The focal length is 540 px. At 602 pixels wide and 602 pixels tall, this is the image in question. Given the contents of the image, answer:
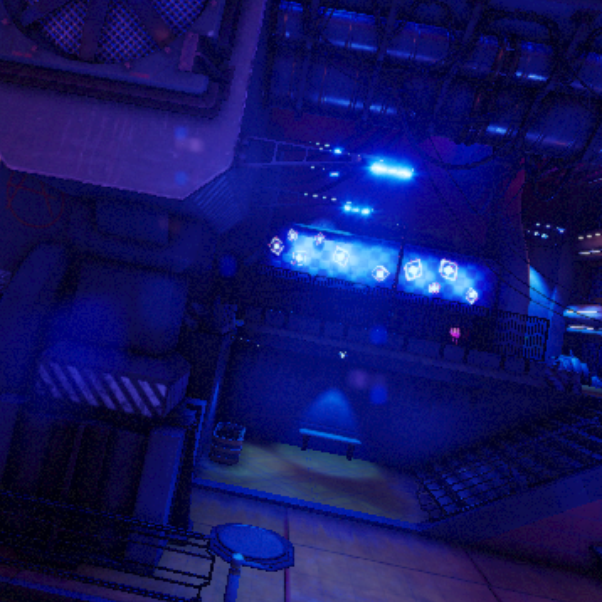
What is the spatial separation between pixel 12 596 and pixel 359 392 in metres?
15.1

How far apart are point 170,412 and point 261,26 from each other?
8.53 metres

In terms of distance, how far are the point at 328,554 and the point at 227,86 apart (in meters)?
11.1

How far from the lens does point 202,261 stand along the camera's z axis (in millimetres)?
12700

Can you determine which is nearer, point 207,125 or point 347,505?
point 207,125

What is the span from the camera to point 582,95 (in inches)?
445

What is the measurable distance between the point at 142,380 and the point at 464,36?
31.7 feet

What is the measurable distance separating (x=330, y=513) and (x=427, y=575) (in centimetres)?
326

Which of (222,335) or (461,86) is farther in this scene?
(222,335)

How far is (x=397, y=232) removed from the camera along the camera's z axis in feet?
98.5

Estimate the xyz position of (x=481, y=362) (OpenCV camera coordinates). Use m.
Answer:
(7.33, 2.36, 23.05)

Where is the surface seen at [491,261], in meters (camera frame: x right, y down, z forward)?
(10.08, -2.29, 29.40)

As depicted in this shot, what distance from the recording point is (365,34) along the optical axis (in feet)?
34.9

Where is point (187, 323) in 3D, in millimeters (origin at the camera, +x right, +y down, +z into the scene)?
(-3647, 638, 17021)

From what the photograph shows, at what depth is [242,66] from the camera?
9.00 m

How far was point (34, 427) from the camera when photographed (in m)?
11.1

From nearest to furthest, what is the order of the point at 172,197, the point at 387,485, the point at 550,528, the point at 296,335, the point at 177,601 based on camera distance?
the point at 172,197 → the point at 177,601 → the point at 550,528 → the point at 387,485 → the point at 296,335

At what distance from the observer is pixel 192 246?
38.3 ft

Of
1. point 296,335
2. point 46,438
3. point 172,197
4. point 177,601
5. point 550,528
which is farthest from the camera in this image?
point 296,335

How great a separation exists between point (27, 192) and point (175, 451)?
8116 millimetres

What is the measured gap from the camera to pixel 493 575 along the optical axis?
48.6 ft

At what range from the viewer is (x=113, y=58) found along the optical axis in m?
8.45

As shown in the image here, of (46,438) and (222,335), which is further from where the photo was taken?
(222,335)
